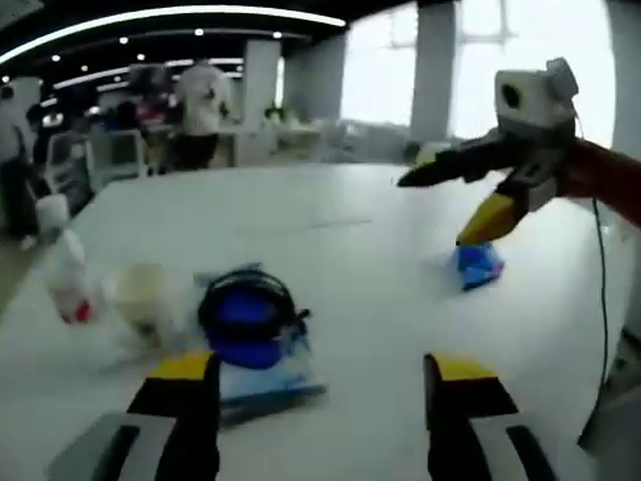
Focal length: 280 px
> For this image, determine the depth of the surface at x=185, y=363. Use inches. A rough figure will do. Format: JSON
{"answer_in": 3}
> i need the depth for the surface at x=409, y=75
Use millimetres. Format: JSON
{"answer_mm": 2946}
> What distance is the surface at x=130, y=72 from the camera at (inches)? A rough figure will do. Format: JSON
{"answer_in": 83}
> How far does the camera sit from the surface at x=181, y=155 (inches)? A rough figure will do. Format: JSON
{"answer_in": 94}
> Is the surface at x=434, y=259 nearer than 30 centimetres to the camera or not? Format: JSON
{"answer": false}
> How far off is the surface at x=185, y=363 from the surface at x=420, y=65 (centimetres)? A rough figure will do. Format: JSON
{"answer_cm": 358}
